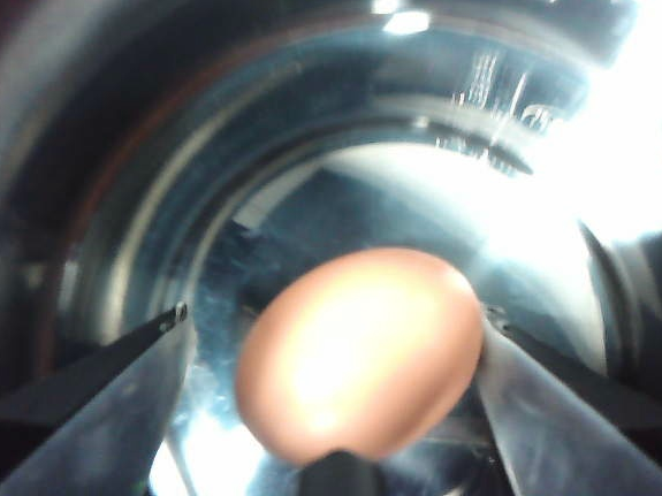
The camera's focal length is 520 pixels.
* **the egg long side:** 6 cm
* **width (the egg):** 4 cm
